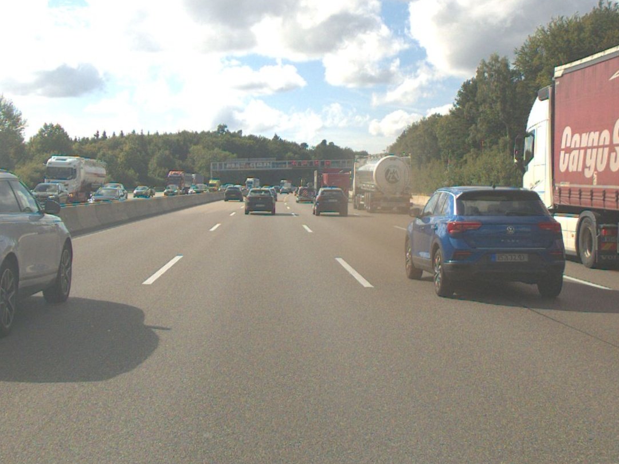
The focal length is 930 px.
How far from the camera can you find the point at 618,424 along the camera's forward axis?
6.17 metres

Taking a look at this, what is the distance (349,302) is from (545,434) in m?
6.69

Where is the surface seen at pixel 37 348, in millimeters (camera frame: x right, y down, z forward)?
(-2572, 1050, 8733)

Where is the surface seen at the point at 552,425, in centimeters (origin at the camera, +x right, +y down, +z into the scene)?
(159, 120, 618)

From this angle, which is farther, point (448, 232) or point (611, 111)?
point (611, 111)

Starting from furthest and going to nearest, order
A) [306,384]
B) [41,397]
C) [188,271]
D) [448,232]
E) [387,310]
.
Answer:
[188,271]
[448,232]
[387,310]
[306,384]
[41,397]

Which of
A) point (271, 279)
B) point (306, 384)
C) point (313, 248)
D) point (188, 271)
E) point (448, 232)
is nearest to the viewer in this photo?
point (306, 384)

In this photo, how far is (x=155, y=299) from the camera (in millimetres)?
12567

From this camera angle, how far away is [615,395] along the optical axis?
7.12 metres

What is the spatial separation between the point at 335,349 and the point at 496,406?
2479mm

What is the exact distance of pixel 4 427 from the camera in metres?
5.98

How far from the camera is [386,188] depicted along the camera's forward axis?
5622 centimetres

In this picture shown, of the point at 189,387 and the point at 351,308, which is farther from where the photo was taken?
the point at 351,308

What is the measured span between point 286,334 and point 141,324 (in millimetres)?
1738

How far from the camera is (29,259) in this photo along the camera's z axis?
1017cm

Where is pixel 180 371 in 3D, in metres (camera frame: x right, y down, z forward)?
(-1.10, 1.13, 7.91)

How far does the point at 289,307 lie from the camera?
474 inches

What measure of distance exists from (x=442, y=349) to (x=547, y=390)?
5.93ft

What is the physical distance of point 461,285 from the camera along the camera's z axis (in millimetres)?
11913

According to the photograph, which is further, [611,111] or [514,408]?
[611,111]

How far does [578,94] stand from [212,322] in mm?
11586

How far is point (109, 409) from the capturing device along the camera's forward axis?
6507 millimetres

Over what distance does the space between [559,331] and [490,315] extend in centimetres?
137
